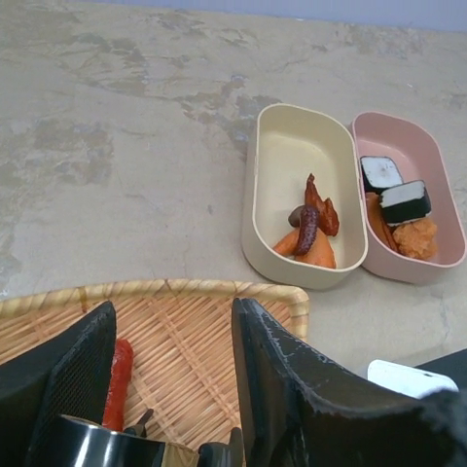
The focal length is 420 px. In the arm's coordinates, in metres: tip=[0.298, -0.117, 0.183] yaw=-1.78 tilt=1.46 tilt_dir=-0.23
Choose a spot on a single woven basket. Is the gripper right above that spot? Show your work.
Single woven basket: pixel (193, 326)
Going straight down, the gripper lands at: (141, 411)
Offset right in the picture ≈ 0.030 m
Offset up in the picture ≈ 0.054 m
Picture right, in the arm's axes = (cos(yaw), sin(yaw)) = (cos(-1.78), sin(-1.78)) = (-0.208, -0.978)
Picture up, in the arm's axes = (-sin(yaw), cos(yaw)) = (0.978, -0.208)
Move = offset right × picture right + offset up × picture up = 0.030 × (-0.208, -0.978) + 0.054 × (0.978, -0.208) = (0.047, -0.041) m
Target = tip + move = (0.298, -0.117) + (0.047, -0.041) = (0.345, -0.158) m
Distance to move = √(0.047² + (-0.041)²) = 0.062 m
Lined up (within 0.02 m)? 0.062 ≥ 0.02, so no
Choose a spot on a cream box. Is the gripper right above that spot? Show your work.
Cream box: pixel (295, 161)
Going straight down, the gripper lands at: (141, 411)
Offset right in the picture ≈ 0.141 m
Offset up in the picture ≈ 0.255 m
Picture right, in the arm's axes = (cos(yaw), sin(yaw)) = (cos(-1.78), sin(-1.78)) = (-0.208, -0.978)
Picture up, in the arm's axes = (-sin(yaw), cos(yaw)) = (0.978, -0.208)
Move = offset right × picture right + offset up × picture up = 0.141 × (-0.208, -0.978) + 0.255 × (0.978, -0.208) = (0.220, -0.191) m
Target = tip + move = (0.298, -0.117) + (0.220, -0.191) = (0.518, -0.308) m
Distance to move = √(0.220² + (-0.191)²) = 0.291 m
Lined up (within 0.02 m)? 0.291 ≥ 0.02, so no
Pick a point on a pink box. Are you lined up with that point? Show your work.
Pink box: pixel (412, 145)
Going straight down, the gripper lands at: (141, 411)
Offset right in the picture ≈ 0.278 m
Offset up in the picture ≈ 0.288 m
Picture right, in the arm's axes = (cos(yaw), sin(yaw)) = (cos(-1.78), sin(-1.78)) = (-0.208, -0.978)
Picture up, in the arm's axes = (-sin(yaw), cos(yaw)) = (0.978, -0.208)
Move = offset right × picture right + offset up × picture up = 0.278 × (-0.208, -0.978) + 0.288 × (0.978, -0.208) = (0.224, -0.332) m
Target = tip + move = (0.298, -0.117) + (0.224, -0.332) = (0.522, -0.449) m
Distance to move = √(0.224² + (-0.332)²) = 0.400 m
Lined up (within 0.02 m)? 0.400 ≥ 0.02, so no
